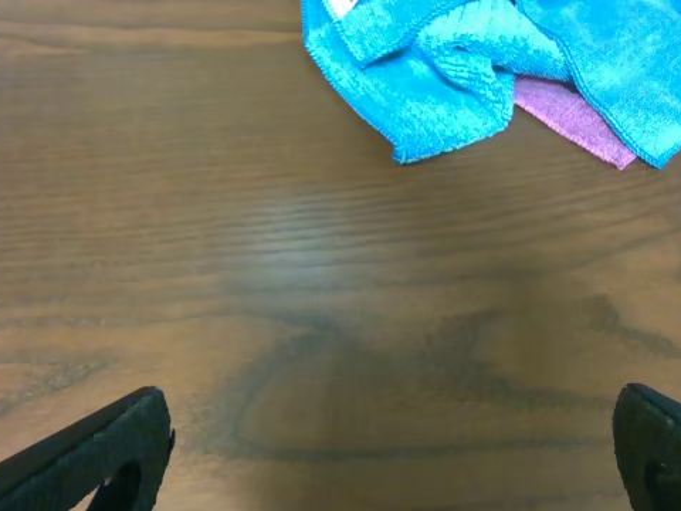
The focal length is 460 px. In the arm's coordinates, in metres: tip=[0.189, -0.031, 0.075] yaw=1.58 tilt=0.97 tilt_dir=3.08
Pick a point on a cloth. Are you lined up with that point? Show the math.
Cloth: at (551, 101)
Going straight down, the gripper lands at: (360, 468)
Offset right in the image ≈ 0.103 m
Offset up in the image ≈ 0.192 m
Image right, in the arm's axes = (cos(yaw), sin(yaw)) = (cos(1.58), sin(1.58)) = (-0.009, 1.000)
Image up, in the arm's axes = (-sin(yaw), cos(yaw)) = (-1.000, -0.009)
Move = offset right × image right + offset up × image up = 0.103 × (-0.009, 1.000) + 0.192 × (-1.000, -0.009) = (-0.193, 0.101) m
Goal = tip + move = (0.189, -0.031) + (-0.193, 0.101) = (-0.004, 0.070) m
Length of the move = √((-0.193)² + 0.101²) = 0.218 m
Lined up (within 0.02 m)? 0.218 ≥ 0.02, so no
